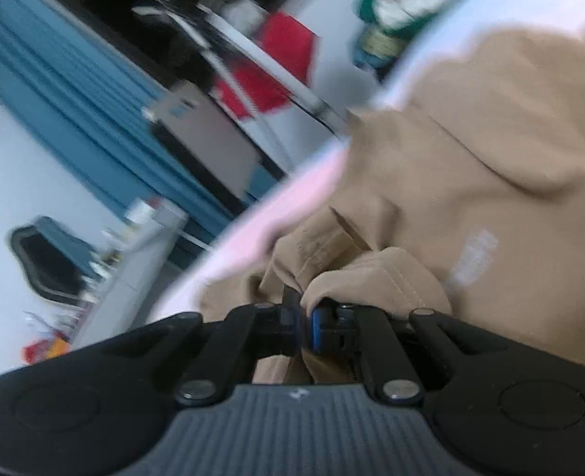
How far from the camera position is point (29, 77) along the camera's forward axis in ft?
4.90

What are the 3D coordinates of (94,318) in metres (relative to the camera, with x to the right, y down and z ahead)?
(-0.735, 0.312, 1.124)

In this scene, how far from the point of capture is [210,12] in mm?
784

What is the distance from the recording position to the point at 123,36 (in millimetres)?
1606

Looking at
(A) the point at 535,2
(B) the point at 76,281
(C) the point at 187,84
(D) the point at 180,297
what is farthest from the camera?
(B) the point at 76,281

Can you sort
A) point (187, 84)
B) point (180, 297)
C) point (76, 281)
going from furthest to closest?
point (76, 281)
point (187, 84)
point (180, 297)

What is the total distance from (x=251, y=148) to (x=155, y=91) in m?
0.85

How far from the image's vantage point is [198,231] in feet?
6.68

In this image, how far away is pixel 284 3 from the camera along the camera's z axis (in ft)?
4.02

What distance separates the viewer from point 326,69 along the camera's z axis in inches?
53.43

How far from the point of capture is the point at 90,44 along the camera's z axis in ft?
4.61

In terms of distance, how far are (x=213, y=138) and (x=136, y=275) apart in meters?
0.75

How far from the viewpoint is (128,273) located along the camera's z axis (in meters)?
1.36

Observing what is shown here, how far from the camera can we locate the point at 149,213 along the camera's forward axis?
1.74 meters

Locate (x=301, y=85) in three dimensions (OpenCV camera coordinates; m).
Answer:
(0.024, -0.408, 0.874)

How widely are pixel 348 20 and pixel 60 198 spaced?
1834mm

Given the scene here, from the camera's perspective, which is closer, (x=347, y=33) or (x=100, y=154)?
(x=347, y=33)

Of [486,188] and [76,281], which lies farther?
[76,281]

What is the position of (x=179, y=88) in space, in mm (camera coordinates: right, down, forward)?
(-352, -455, 963)

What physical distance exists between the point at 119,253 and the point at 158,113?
3.505ft

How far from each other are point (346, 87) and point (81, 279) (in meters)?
1.59

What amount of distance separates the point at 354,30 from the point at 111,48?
1292 millimetres

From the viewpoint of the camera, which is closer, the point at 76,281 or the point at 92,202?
the point at 76,281
